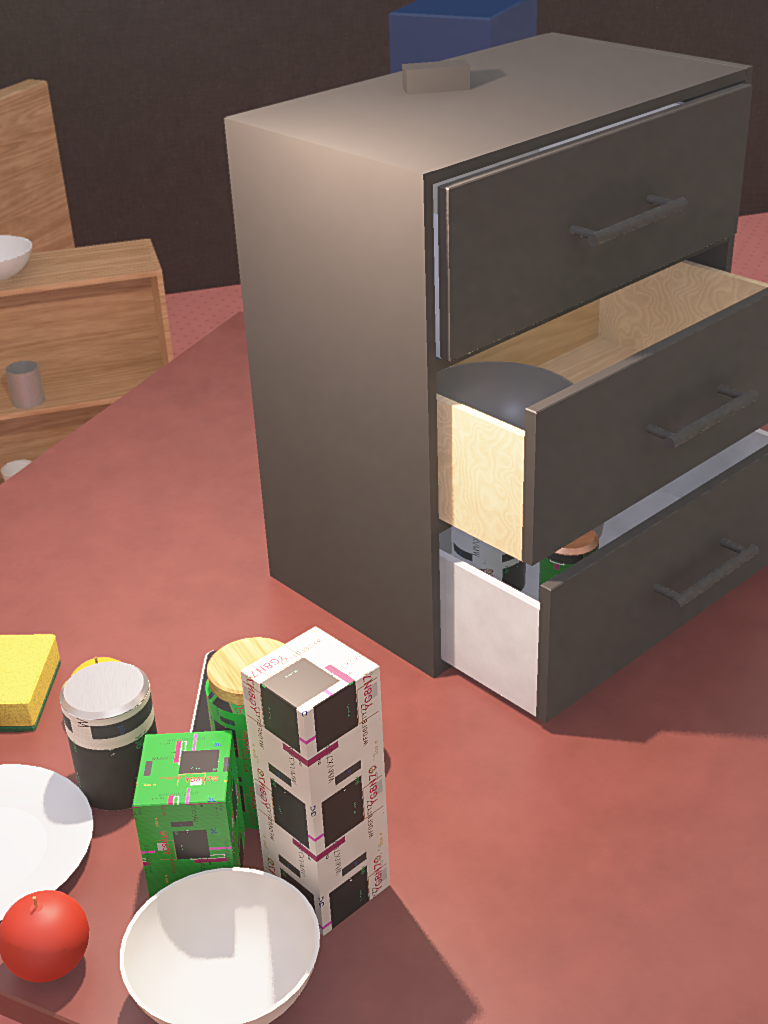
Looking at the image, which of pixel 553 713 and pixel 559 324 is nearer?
pixel 553 713

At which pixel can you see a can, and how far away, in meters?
[107,730], 1.064 meters

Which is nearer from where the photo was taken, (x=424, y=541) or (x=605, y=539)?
(x=424, y=541)

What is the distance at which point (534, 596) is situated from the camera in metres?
1.338

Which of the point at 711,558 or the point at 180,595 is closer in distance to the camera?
the point at 711,558

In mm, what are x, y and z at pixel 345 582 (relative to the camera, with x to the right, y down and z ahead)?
(-38, 70, 1303)

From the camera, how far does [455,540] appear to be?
131.1cm

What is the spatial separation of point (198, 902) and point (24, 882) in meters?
0.157

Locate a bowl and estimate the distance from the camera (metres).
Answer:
(220,949), 0.980 metres

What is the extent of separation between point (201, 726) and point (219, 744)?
0.184m

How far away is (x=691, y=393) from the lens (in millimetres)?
1180

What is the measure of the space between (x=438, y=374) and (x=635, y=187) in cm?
25.9

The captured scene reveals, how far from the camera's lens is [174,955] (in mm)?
968

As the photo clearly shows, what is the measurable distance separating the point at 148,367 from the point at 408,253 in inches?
69.54

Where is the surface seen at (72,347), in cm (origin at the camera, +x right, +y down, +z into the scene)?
(-65.2, -34.4, 272.9)

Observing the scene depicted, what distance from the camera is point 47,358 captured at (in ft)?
8.945

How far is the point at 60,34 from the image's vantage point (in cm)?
394.6

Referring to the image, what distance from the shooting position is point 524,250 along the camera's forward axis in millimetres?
1093

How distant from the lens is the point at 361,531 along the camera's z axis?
1246 millimetres
